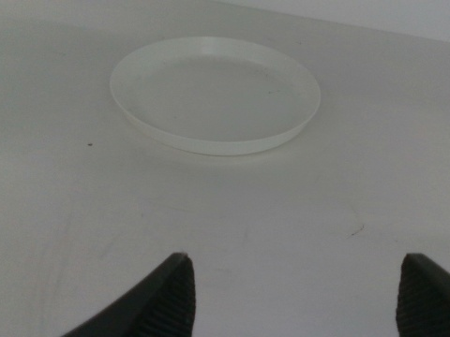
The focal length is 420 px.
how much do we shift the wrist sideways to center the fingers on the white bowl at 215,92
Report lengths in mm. 68 mm to the left
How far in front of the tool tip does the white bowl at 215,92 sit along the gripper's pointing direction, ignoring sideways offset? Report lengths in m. about 0.307 m
